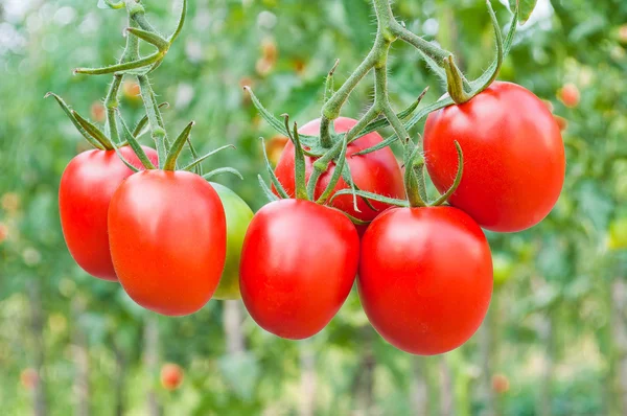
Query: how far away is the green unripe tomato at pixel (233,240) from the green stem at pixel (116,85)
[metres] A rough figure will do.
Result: About 0.08 metres.
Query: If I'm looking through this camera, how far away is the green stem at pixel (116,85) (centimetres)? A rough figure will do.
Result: About 45 centimetres.
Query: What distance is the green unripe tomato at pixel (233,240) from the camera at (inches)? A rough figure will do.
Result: About 19 inches.
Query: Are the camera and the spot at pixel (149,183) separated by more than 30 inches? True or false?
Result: False.
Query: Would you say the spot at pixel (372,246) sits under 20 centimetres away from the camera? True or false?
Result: False.
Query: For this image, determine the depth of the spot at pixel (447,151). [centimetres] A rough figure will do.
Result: About 43 centimetres.
